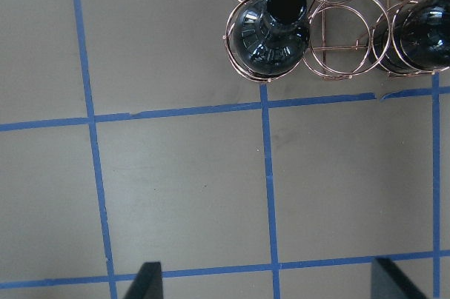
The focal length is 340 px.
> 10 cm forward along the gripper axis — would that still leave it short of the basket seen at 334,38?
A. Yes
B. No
A. Yes
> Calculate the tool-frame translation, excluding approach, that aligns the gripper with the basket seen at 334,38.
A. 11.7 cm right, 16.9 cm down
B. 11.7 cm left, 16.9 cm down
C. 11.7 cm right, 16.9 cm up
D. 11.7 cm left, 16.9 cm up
C. 11.7 cm right, 16.9 cm up
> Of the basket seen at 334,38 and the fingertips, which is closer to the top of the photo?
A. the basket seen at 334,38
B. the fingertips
A. the basket seen at 334,38
